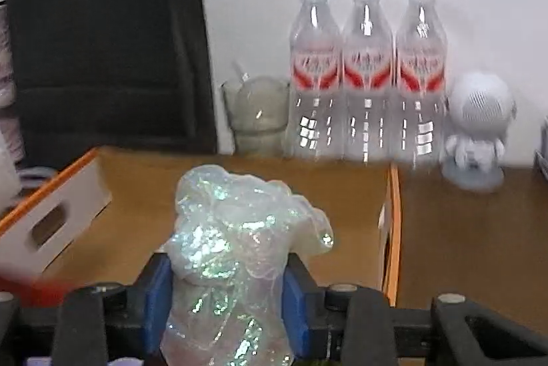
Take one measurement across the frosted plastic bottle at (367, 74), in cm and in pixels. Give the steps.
Real size ≈ 5.9 cm
Opposite edges: (343, 74), (393, 74)
Size in the image = 393 - 343 = 50 px
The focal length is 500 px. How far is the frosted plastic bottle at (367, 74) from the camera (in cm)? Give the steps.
Depth = focal length · real size / size in the image = 500 · 5.9 / 50 = 59.0 cm
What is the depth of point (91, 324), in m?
0.080
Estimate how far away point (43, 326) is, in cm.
8.7
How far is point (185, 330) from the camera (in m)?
0.128
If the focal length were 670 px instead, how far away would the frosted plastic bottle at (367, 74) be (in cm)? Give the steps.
Depth = focal length · real size / size in the image = 670 · 5.9 / 50 = 79.1 cm
